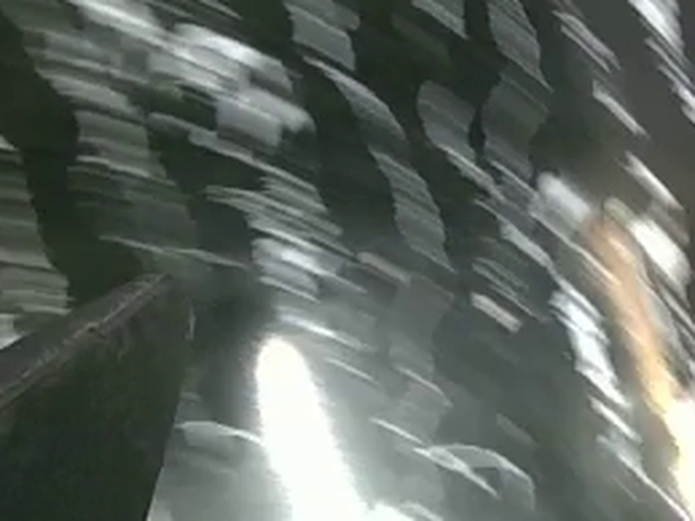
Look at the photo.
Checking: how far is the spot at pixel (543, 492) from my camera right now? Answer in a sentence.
The spot at pixel (543, 492) lies at roughly 41.3 centimeters from the camera.
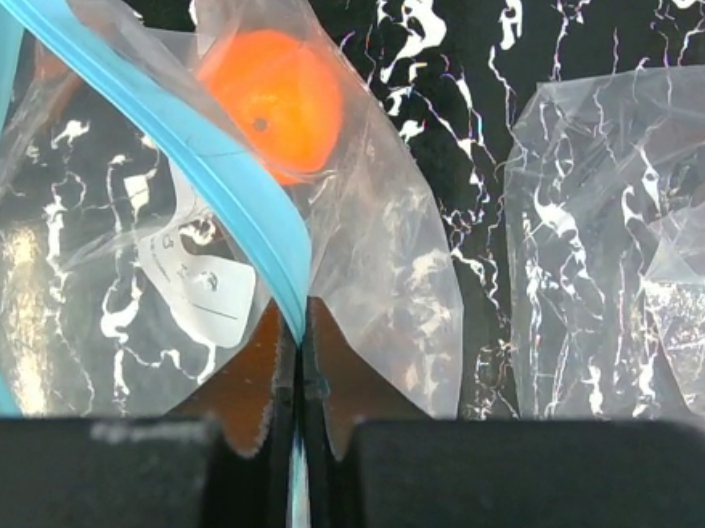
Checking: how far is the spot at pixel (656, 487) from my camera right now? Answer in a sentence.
The spot at pixel (656, 487) lies at roughly 3.4 centimeters from the camera.
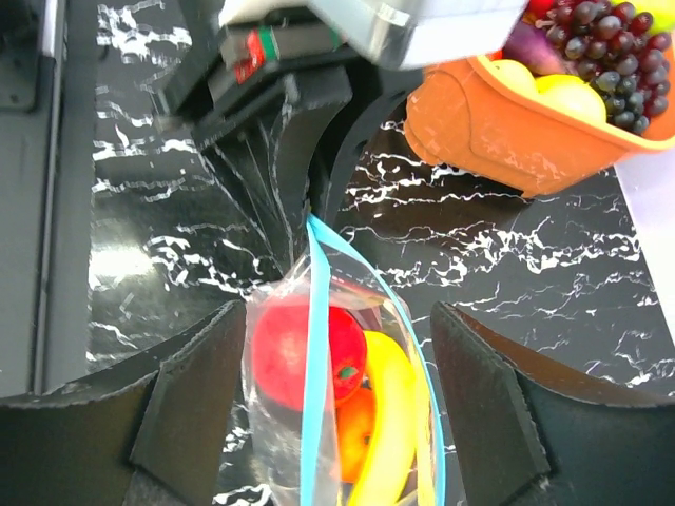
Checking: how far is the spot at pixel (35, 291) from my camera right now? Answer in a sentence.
The spot at pixel (35, 291) lies at roughly 34.9 centimeters from the camera.
